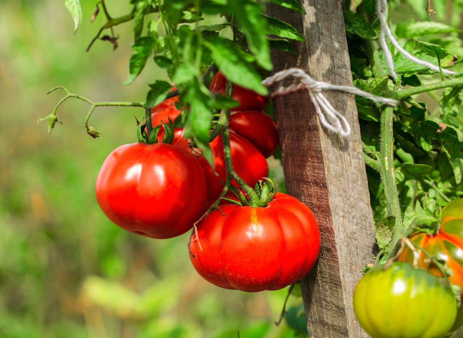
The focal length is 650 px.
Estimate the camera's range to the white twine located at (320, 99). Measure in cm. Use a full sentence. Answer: From the viewpoint of this photo, the white twine located at (320, 99) is 42.7 cm away.
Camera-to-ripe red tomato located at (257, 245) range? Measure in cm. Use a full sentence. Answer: The ripe red tomato located at (257, 245) appears at a camera distance of 39.6 cm.
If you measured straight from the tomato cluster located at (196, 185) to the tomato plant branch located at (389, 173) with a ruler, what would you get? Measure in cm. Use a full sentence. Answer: A string stretched from the tomato cluster located at (196, 185) to the tomato plant branch located at (389, 173) would measure 13.2 cm.
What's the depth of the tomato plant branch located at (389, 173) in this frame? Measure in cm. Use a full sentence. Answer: The camera's distance to the tomato plant branch located at (389, 173) comes out to 43.6 cm.
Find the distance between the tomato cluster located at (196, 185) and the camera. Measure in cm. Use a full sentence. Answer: Looking through the camera, the tomato cluster located at (196, 185) is about 40.6 cm away.
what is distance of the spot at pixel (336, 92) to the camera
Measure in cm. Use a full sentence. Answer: The camera depth at the spot at pixel (336, 92) is 43.6 cm.
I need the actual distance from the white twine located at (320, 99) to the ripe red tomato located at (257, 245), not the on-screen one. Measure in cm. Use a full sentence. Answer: The straight-line distance between the white twine located at (320, 99) and the ripe red tomato located at (257, 245) is 10.6 cm.
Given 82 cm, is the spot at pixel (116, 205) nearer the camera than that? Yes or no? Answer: yes
